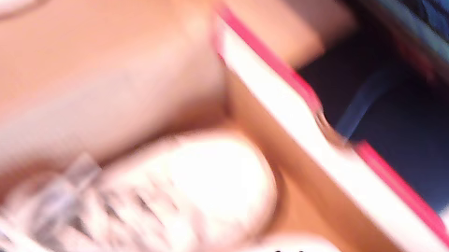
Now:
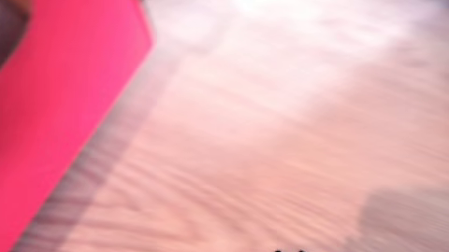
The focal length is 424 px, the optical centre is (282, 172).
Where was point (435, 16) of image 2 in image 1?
out of view
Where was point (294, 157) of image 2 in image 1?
out of view
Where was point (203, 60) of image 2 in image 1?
out of view
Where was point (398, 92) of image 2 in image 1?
out of view
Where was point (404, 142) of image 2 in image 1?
out of view
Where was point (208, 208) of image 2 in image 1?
out of view
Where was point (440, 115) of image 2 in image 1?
out of view
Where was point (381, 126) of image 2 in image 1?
out of view
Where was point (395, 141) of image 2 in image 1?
out of view
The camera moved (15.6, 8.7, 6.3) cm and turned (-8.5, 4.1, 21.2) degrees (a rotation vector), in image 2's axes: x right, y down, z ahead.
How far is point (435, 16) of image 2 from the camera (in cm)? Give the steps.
In image 1: out of view, so can't triangulate
Estimated depth ≈ 27.9 cm
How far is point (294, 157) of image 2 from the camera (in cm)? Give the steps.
In image 1: out of view, so can't triangulate
Estimated depth ≈ 24.4 cm
